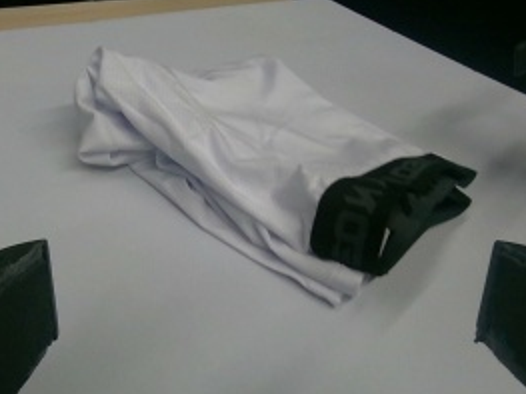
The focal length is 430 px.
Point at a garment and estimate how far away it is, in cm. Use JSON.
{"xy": [245, 145], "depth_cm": 28.9}
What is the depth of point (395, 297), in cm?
23.0
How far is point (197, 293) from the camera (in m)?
0.21
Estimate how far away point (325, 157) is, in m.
0.32
